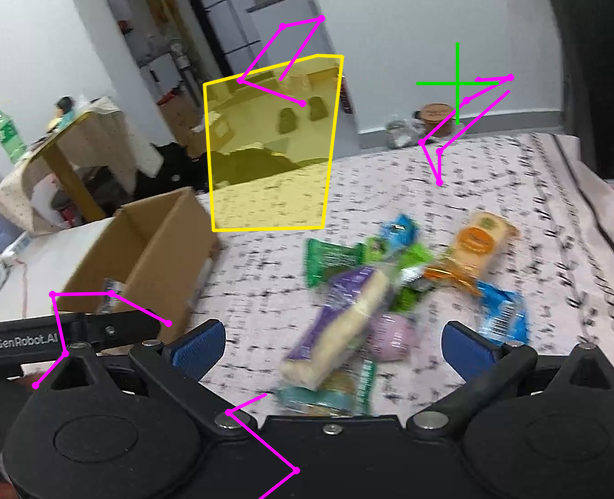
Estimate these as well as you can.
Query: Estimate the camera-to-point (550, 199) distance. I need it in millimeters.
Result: ~270 mm
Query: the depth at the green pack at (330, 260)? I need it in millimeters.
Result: ~315 mm
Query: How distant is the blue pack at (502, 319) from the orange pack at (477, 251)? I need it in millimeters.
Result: ~62 mm
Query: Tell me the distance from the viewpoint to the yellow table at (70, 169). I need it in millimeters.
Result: ~991 mm
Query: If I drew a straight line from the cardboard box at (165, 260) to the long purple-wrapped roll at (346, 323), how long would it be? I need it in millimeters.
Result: ~220 mm
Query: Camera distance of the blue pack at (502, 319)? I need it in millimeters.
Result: ~207 mm
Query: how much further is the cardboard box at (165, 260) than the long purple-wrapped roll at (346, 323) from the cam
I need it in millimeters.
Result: ~103 mm
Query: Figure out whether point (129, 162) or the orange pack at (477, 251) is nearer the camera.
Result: the orange pack at (477, 251)
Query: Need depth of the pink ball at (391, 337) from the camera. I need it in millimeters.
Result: ~254 mm
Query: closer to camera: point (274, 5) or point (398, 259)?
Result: point (398, 259)
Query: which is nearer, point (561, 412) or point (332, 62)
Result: point (561, 412)
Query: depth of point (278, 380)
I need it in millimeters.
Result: ~288 mm
